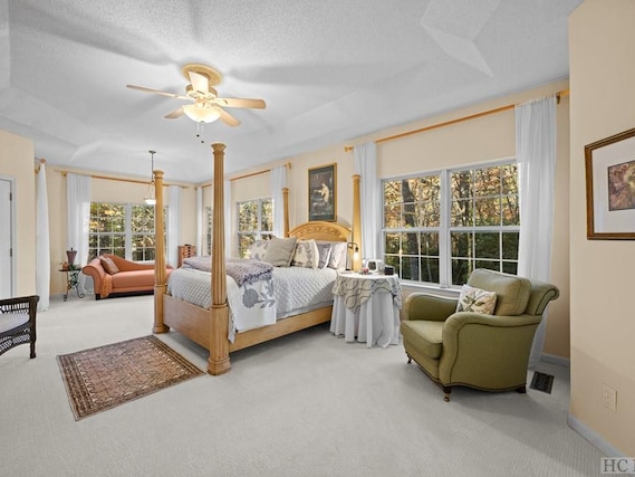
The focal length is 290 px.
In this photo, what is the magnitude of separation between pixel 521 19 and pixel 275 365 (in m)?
3.34

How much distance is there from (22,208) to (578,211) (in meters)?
6.23

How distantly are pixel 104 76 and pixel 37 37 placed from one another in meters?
0.57

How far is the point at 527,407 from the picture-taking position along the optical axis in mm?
2056

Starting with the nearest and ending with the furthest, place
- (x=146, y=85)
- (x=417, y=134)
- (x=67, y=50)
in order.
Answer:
(x=67, y=50) < (x=146, y=85) < (x=417, y=134)

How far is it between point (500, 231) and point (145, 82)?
4.03 m

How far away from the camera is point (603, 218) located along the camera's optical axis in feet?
5.45

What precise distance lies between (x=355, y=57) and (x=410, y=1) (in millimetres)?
684

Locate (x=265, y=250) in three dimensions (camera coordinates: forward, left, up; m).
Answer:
(4.33, 0.78, -0.19)

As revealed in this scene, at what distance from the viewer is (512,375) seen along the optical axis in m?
2.17

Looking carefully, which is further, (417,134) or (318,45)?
(417,134)

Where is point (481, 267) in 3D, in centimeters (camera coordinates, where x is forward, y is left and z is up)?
(338, -190, -34)

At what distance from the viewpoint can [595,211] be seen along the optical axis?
1.71 m

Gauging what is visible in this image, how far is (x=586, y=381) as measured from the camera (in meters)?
1.77

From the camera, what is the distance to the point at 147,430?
1805 millimetres

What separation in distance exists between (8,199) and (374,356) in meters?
5.14

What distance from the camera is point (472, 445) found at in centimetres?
168

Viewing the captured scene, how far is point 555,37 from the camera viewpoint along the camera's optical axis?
2178 mm

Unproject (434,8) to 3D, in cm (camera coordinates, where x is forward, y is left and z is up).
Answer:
(199, -80, 157)

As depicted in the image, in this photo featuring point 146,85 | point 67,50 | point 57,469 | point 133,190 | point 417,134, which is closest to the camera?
point 57,469

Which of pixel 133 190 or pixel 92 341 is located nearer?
pixel 92 341

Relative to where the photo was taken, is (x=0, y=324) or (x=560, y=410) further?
(x=0, y=324)

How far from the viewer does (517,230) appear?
10.1ft
